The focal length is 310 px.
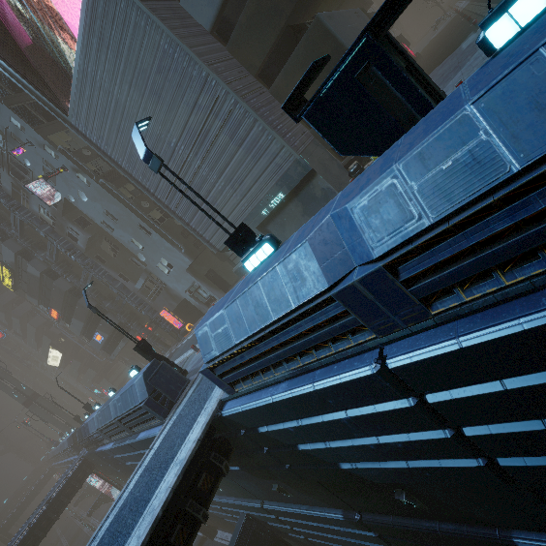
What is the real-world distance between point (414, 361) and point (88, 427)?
27.6 meters

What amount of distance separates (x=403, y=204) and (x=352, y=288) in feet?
4.67

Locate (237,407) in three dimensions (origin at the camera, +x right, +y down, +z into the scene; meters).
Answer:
(-0.98, 3.68, 8.50)

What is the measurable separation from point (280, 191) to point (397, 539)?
14854mm

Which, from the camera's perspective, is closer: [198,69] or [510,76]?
[510,76]

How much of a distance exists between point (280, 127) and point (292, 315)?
40.9 feet

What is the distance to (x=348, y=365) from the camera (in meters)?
5.80

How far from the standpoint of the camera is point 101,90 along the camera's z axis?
1673 centimetres

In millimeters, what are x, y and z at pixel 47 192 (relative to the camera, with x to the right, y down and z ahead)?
(-20123, -7226, 27074)

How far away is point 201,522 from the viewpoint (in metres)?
8.97

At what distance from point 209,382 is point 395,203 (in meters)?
10.0

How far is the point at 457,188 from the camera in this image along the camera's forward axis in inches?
142

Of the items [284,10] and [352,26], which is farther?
[352,26]

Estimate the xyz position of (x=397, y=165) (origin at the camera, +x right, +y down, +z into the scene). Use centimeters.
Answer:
(162, -141, 409)

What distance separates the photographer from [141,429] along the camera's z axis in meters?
15.9

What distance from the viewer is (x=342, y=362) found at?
6016mm

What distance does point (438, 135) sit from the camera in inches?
146

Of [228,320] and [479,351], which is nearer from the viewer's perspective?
[479,351]

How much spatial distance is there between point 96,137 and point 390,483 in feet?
73.9

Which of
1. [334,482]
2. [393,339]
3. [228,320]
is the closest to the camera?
[393,339]

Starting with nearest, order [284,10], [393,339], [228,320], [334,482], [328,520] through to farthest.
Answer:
[393,339] → [228,320] → [334,482] → [328,520] → [284,10]

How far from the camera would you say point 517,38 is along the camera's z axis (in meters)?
3.69

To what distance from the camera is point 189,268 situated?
26797 millimetres
